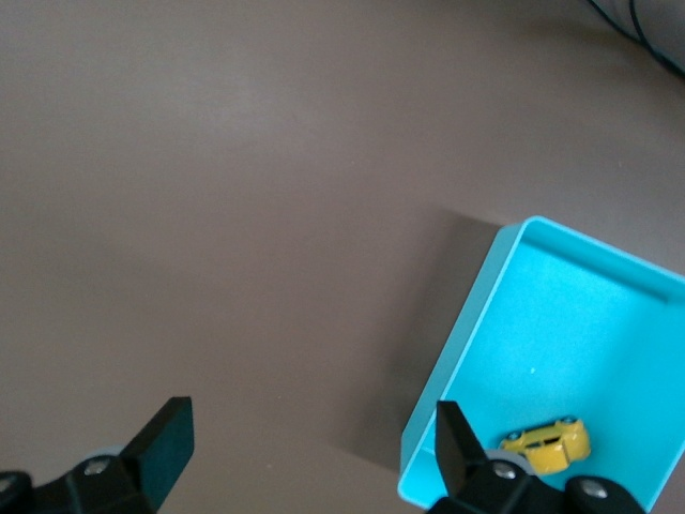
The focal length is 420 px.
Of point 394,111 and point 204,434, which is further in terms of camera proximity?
point 204,434

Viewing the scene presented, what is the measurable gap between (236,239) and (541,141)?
1.263ft

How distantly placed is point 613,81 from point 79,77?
641mm

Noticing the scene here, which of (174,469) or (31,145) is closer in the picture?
(174,469)

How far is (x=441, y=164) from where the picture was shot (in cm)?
49.4

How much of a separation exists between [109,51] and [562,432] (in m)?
0.717

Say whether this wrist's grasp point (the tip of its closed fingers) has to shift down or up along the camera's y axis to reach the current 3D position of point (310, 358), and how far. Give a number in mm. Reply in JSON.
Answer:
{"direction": "down", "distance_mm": 66}

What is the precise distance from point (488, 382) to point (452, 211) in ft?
0.716

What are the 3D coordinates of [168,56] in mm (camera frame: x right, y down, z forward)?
(-215, -246, 500)

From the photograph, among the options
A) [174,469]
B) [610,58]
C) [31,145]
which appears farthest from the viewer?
[31,145]

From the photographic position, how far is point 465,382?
0.517 metres

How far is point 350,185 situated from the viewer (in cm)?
50.2

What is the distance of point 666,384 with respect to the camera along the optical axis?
450 millimetres

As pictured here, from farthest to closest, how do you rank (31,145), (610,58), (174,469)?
(31,145) > (610,58) > (174,469)

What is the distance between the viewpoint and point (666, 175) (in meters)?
0.481

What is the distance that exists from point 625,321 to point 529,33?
1.184ft

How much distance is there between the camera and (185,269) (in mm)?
522

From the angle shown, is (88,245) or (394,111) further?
(88,245)

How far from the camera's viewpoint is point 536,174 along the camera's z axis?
0.489 metres

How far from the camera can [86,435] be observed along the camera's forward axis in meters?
0.551

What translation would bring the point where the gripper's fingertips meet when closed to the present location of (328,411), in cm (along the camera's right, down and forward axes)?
(-1.1, 13.6, 36.5)

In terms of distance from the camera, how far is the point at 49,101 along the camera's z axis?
512 mm

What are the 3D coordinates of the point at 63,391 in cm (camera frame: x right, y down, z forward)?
(-37.5, 17.7, 54.6)

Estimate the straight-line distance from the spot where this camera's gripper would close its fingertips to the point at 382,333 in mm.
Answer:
359

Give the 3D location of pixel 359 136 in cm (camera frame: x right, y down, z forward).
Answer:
(1.7, -14.6, 49.6)

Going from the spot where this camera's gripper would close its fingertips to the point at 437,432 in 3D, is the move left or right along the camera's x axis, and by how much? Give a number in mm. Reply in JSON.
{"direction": "right", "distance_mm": 43}

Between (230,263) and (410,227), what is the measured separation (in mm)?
227
